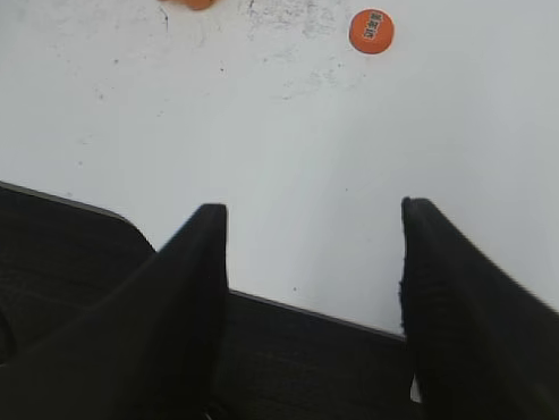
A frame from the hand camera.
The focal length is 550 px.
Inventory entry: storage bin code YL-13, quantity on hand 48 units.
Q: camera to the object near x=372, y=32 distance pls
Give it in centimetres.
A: Estimated at 35.7cm.
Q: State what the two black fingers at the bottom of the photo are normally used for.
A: Gripping and picking up objects
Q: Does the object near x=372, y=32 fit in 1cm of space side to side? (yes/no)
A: no
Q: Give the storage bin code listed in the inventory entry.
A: The storage bin code is YL-13.
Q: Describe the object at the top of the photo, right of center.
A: A round orange object with dark markings
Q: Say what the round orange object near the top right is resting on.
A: A white surface
